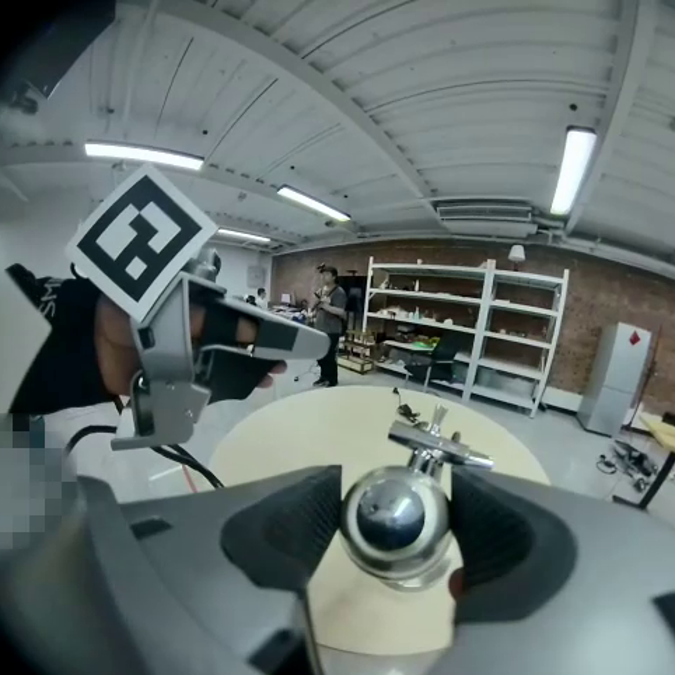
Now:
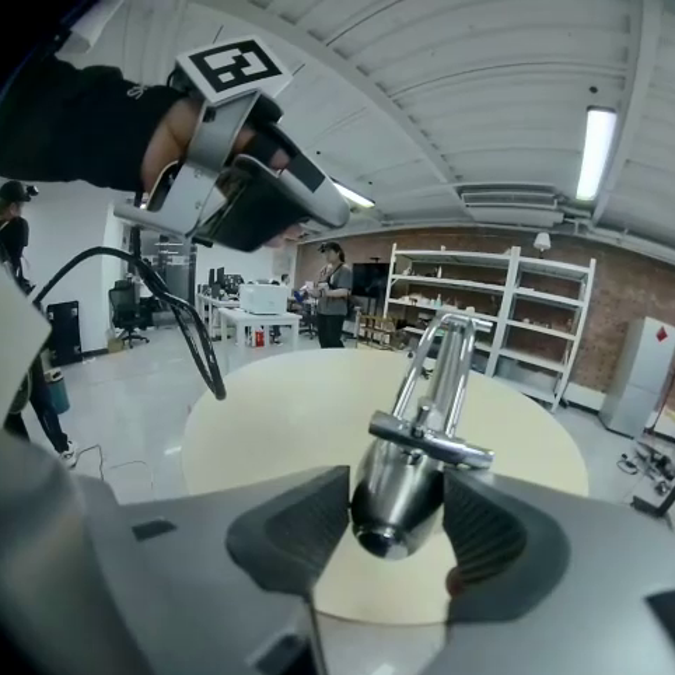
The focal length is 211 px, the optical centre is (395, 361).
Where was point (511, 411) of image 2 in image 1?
[492, 450]
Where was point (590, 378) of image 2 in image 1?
[566, 382]
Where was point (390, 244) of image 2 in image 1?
[366, 257]
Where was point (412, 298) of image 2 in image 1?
[390, 312]
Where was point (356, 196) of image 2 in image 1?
[331, 211]
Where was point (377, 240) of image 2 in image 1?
[353, 251]
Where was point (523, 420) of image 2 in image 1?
[502, 461]
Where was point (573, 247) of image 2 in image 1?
[547, 256]
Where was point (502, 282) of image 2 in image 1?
[478, 294]
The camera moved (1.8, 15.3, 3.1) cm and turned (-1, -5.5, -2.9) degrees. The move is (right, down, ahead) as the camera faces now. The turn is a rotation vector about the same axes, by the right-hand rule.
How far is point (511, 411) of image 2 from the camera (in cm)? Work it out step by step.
In image 1: (492, 450)
Lens distortion: too large to triangulate
Depth ≈ 57.9 cm
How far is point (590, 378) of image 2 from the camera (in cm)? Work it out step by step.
In image 1: (566, 382)
Lens distortion: too large to triangulate
Depth ≈ 237.4 cm
